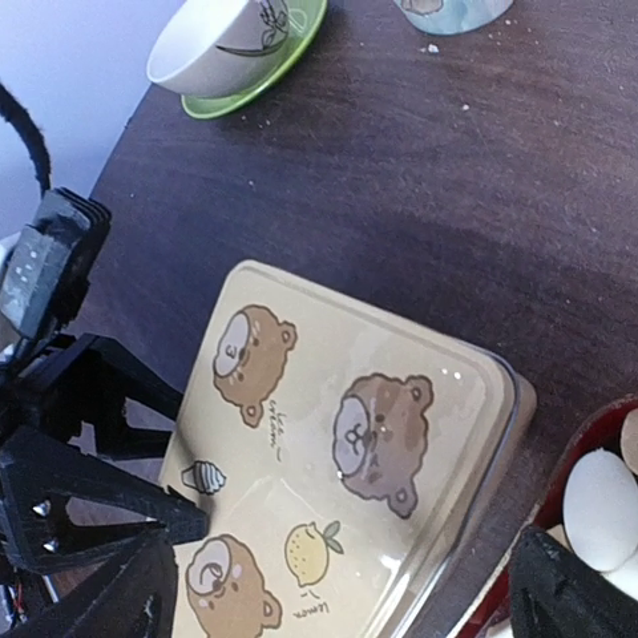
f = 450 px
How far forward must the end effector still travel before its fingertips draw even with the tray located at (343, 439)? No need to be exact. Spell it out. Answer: Four centimetres
